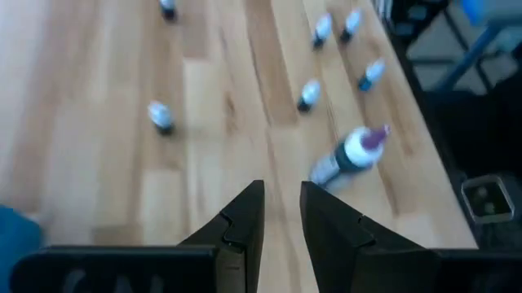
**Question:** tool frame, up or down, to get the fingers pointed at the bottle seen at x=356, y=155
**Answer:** down

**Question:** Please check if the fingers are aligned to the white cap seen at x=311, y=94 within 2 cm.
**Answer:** no

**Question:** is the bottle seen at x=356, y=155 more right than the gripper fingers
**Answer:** yes

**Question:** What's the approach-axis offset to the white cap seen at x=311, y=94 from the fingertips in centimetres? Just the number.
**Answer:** 21.8

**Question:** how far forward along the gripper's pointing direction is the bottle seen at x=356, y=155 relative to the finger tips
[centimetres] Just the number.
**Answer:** 10.9

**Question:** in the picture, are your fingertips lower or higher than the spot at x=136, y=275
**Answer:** higher

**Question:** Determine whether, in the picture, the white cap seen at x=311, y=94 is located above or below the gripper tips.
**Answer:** above

